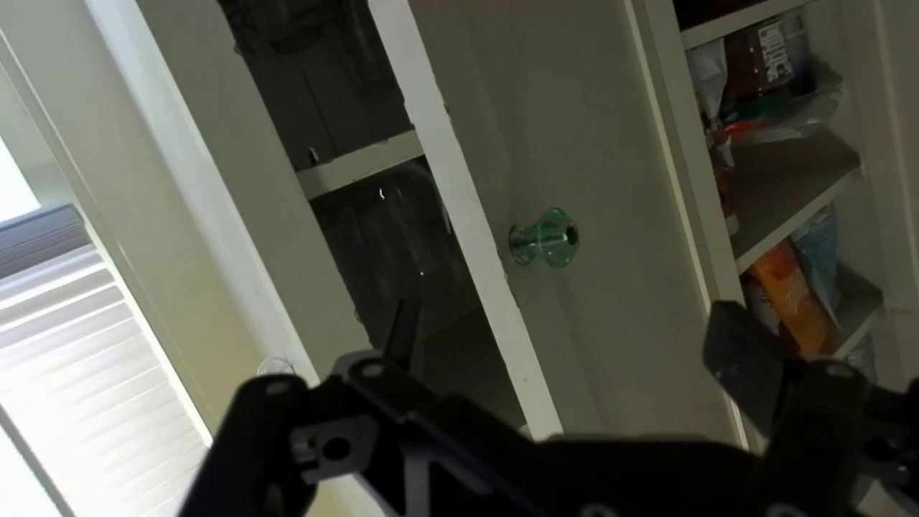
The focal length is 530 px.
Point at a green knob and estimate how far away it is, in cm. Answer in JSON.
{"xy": [547, 241], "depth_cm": 24.9}
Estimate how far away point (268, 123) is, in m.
0.348
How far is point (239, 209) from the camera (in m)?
0.339
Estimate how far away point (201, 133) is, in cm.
32.7
